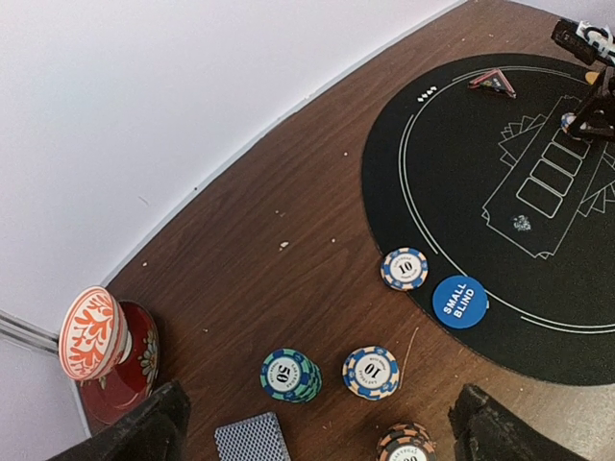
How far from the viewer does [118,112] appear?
0.333m

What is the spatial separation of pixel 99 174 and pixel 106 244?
115 millimetres

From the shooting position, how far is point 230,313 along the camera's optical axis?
1.076 ft

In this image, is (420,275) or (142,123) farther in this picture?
(142,123)

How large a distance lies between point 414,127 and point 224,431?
40.2 centimetres

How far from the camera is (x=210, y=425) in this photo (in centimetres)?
27.0

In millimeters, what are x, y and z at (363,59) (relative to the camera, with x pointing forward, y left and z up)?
(500, -82, 316)

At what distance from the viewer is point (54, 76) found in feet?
0.827

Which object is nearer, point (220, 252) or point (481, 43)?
point (220, 252)

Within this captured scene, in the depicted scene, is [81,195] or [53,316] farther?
[53,316]

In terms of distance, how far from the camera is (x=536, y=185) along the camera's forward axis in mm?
287

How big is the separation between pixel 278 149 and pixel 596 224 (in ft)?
1.325

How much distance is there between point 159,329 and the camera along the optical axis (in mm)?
346

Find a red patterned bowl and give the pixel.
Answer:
(105, 351)

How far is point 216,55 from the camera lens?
369mm

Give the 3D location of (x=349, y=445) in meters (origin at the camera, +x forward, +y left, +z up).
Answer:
(0.230, -0.027, -0.169)

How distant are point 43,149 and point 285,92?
35.7 centimetres

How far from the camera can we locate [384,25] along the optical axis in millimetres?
492

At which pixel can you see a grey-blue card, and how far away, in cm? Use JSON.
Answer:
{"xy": [252, 440], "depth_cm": 24.7}
